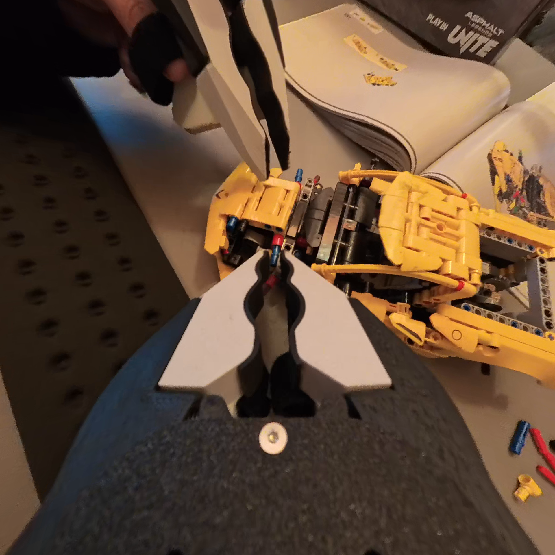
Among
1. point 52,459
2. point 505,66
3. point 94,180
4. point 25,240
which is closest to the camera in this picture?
point 52,459

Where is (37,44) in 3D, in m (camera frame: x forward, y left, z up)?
(0.171, 0.177, 0.171)

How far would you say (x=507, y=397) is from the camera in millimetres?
175

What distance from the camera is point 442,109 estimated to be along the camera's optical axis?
236 mm

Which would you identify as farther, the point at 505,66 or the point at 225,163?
the point at 505,66

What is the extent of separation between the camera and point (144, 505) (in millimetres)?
41

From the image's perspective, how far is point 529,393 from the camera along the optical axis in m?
0.178

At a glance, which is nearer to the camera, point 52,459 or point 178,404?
point 178,404

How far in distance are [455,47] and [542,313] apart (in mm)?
371

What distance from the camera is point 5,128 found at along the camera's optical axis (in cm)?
17.4

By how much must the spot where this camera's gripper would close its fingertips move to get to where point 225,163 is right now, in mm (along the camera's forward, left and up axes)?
(66, 48, 92)

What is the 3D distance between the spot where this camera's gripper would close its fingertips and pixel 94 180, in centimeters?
15.0

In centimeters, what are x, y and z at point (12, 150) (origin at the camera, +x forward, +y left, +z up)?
(16.8, 19.1, 9.2)

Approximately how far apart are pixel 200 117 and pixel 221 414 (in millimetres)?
170

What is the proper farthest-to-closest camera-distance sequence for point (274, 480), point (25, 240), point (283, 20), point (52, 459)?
1. point (283, 20)
2. point (25, 240)
3. point (52, 459)
4. point (274, 480)

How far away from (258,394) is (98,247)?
0.473 feet

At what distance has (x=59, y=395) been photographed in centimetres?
12.1

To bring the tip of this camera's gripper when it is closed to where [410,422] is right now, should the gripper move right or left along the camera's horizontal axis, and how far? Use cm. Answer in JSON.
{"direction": "right", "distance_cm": 3.3}

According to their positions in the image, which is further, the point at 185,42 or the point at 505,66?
the point at 505,66

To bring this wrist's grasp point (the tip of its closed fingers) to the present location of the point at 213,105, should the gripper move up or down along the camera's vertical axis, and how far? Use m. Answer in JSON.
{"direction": "up", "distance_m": 0.084}

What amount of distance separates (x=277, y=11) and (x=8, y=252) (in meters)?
0.411

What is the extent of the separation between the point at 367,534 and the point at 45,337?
17.0cm

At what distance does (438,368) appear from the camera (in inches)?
6.96

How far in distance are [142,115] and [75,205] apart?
0.124 metres

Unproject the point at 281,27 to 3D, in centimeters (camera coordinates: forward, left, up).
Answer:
(29.6, -0.5, 31.8)

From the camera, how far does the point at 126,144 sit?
21.2cm

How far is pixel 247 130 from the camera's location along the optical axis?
14.1 centimetres
